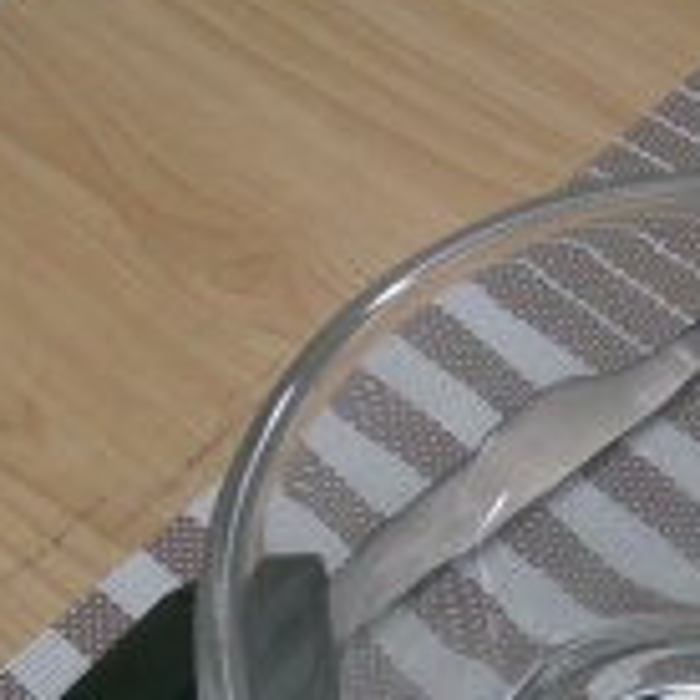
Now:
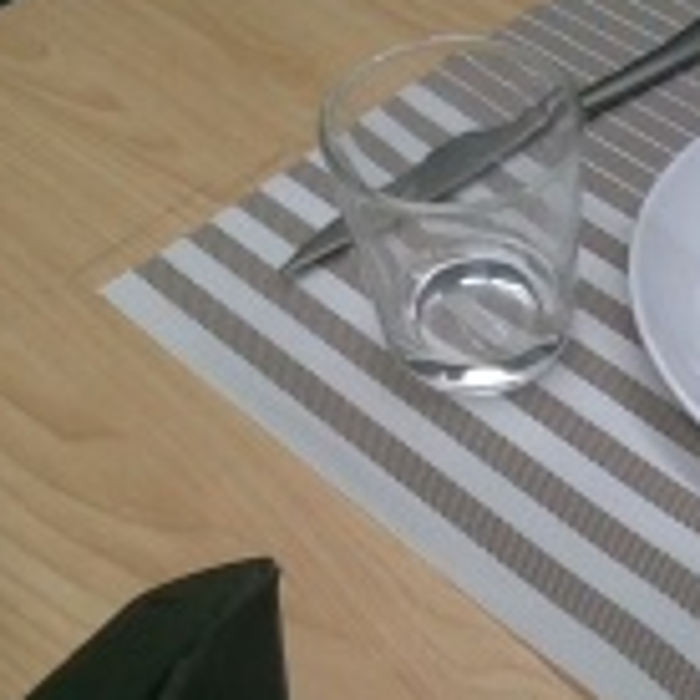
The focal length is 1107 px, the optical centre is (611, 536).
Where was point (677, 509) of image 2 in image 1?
out of view
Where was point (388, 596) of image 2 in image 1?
out of view
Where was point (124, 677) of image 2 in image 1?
on the gripper
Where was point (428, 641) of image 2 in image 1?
out of view
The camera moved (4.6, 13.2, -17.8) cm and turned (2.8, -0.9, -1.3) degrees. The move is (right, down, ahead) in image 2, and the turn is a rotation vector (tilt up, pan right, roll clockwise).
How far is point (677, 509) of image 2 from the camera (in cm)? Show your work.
In image 1: out of view, so can't triangulate
Estimated depth: about 33.6 cm
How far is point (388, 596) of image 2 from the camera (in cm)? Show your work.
In image 1: out of view, so can't triangulate
Estimated depth: about 32.0 cm
